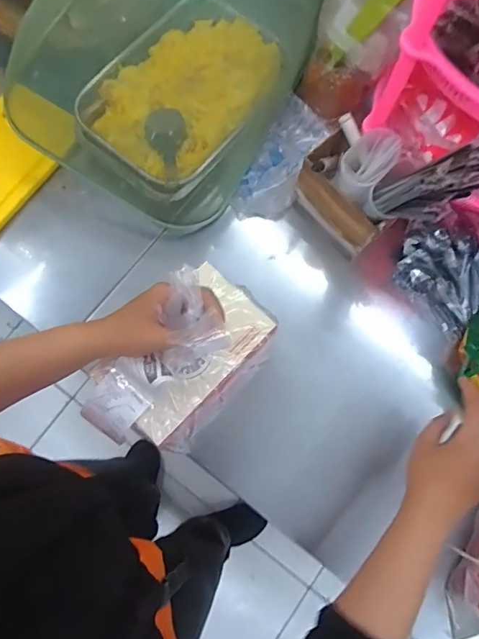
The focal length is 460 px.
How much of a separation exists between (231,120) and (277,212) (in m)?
0.140

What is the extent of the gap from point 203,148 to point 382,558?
0.535m

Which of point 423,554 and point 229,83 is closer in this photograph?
point 423,554

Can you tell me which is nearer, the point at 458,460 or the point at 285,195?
the point at 458,460

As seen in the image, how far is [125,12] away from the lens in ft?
2.237

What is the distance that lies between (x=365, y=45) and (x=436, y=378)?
0.443 meters

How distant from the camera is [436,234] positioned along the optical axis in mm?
612

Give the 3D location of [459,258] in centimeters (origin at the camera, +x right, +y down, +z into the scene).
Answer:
(29.1, -8.0, 62.0)

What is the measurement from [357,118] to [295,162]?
116mm

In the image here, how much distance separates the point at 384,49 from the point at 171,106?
0.940 feet

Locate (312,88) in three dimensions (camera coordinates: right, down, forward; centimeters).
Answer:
(10.4, -33.1, 66.9)

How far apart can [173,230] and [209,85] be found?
21.0 centimetres

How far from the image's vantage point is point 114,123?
2.099 feet

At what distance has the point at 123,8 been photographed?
0.680 m

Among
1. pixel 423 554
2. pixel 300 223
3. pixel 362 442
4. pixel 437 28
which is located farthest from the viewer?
pixel 300 223

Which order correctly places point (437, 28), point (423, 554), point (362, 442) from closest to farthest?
point (423, 554) → point (437, 28) → point (362, 442)

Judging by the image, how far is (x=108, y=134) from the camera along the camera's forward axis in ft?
2.094

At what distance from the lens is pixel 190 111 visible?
64.8 cm

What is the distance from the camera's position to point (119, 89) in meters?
0.650

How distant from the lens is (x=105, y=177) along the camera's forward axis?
2.221ft

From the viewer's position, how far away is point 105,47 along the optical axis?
65.9cm

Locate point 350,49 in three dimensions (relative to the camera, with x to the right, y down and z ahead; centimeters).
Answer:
(14.5, -35.4, 61.5)
